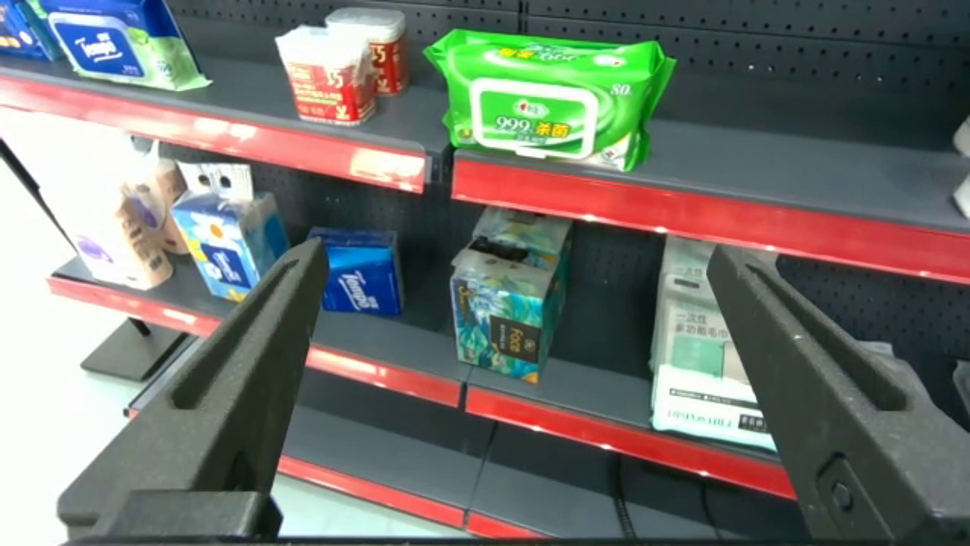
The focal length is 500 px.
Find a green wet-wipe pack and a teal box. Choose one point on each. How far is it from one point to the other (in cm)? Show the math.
Green wet-wipe pack: pixel (553, 97), depth ~ 42.3 cm
Teal box: pixel (234, 232), depth ~ 73.0 cm
Gap in the image plane ~ 43.4 cm
Depth gap = 73.0 - 42.3 = 30.7 cm
Distance = sqrt(gap in the image plane**2 + depth gap**2) = sqrt(43.4**2 + 30.7**2) = 53.2 cm
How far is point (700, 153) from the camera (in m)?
0.492
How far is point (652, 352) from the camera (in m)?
0.741
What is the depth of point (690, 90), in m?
0.607
